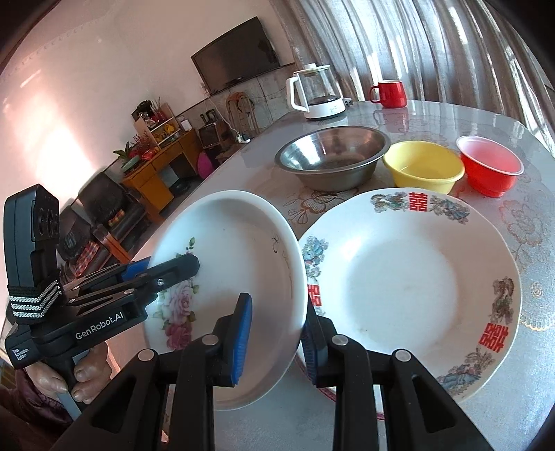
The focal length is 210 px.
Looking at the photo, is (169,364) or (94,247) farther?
(94,247)

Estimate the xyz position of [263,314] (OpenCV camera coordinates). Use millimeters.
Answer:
(-6, 43, 124)

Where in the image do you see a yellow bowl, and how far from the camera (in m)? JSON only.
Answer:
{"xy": [423, 166], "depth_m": 0.238}

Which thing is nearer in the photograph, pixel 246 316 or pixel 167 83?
pixel 246 316

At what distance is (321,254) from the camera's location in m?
0.18

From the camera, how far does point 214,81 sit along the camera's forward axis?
72.02 inches

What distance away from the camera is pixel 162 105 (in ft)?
7.86

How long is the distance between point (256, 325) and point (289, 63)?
6.961 feet

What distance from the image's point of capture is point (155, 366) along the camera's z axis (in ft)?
0.20

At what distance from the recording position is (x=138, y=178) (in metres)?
2.12

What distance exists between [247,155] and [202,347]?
533 mm

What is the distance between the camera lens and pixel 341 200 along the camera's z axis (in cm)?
26.9

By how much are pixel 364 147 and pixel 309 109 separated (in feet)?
1.16

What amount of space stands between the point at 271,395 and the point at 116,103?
11.669ft

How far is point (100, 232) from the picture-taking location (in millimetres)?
1820

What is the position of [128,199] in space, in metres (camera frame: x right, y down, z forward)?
(-1.813, -0.549, 2.216)

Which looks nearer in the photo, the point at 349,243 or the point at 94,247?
the point at 349,243

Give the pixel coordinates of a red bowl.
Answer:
[489, 166]

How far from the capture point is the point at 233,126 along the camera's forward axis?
217.2 centimetres

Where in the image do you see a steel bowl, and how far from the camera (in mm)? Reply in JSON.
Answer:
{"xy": [332, 156], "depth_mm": 326}
